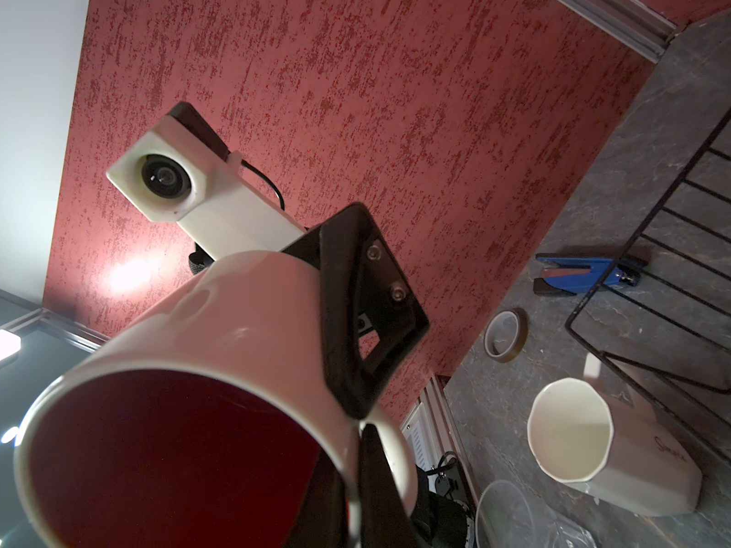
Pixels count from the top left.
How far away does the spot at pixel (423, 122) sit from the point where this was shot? 597 mm.
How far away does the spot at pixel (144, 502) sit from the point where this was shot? 97 mm.
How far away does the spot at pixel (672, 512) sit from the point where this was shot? 278 mm.
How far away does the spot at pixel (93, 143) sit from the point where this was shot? 592 mm.
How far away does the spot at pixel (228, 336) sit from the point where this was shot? 71 mm.
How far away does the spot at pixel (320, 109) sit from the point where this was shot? 585 mm.
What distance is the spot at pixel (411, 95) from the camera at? 583 mm.
